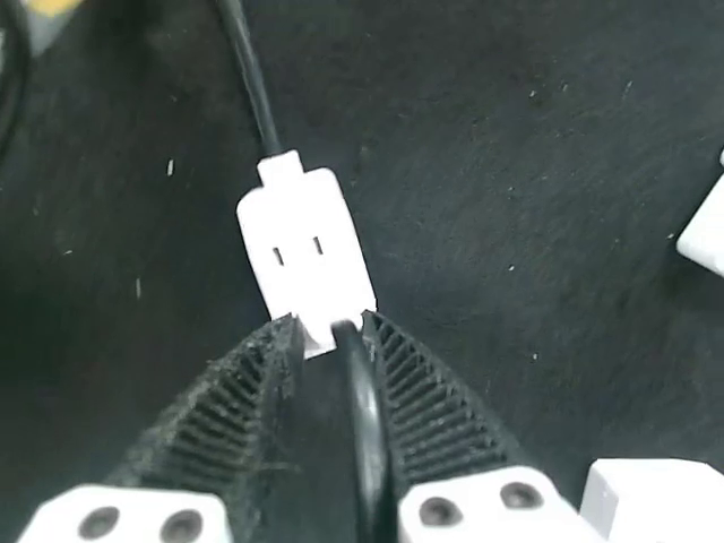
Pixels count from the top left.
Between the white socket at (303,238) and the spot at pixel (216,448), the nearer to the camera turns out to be the spot at pixel (216,448).
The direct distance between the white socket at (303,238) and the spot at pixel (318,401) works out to 0.058 m.
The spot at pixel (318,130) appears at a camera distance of 0.136 m.
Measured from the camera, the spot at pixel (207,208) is 0.142 m away.
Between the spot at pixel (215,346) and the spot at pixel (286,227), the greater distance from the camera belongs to the spot at pixel (215,346).
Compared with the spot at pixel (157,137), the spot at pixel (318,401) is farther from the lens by 0.025 m.
